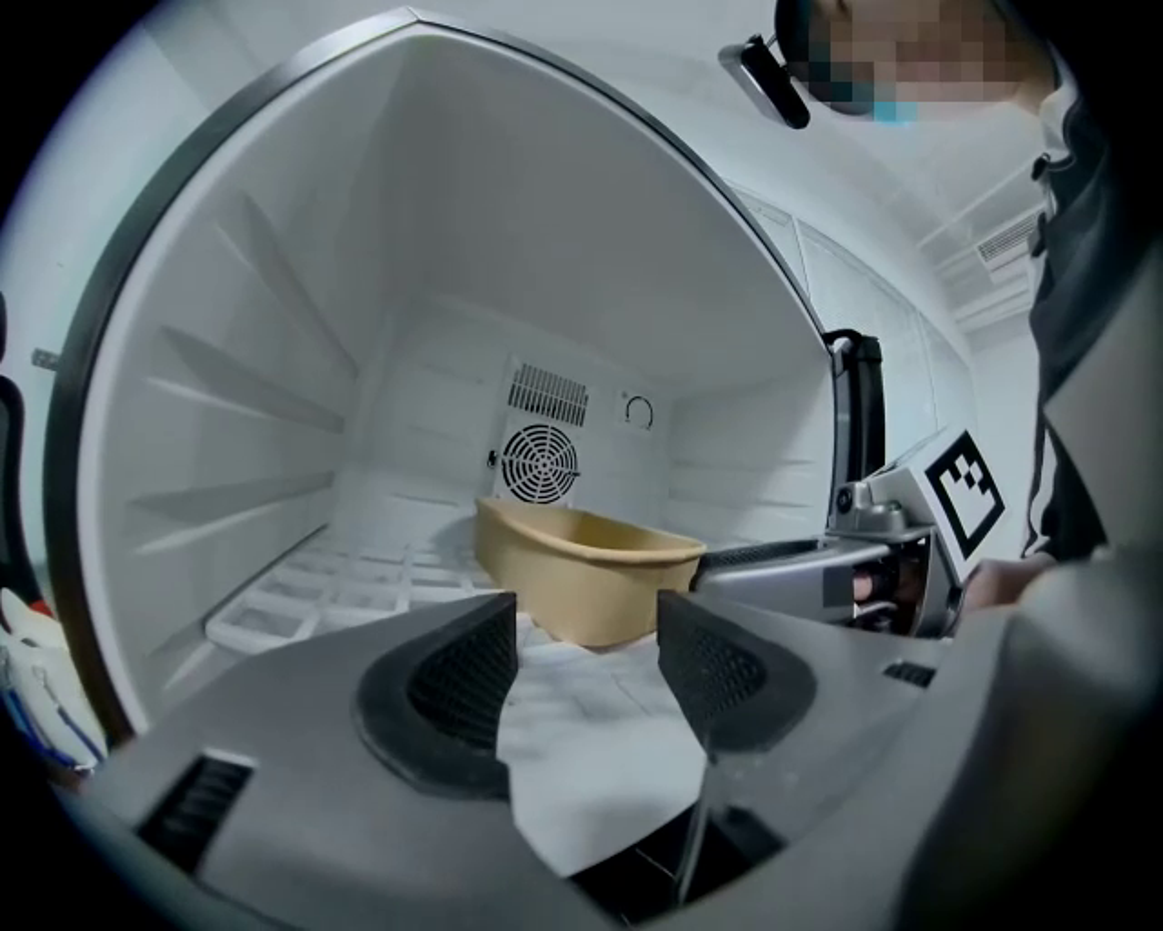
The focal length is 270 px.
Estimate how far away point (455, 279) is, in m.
0.197
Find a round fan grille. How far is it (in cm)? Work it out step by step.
Position in the image: (538, 460)
Edge pixels: (502, 463), (576, 463)
Size in the image = 576 - 502 = 74 px
Actual size ≈ 7.8 cm
Distance from the camera = focal length * actual size / size in the image = 270 * 7.8 / 74 = 28.5 cm
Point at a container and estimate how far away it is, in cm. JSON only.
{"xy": [587, 573], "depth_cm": 11.0}
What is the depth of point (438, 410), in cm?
22.7
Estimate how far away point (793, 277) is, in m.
0.153
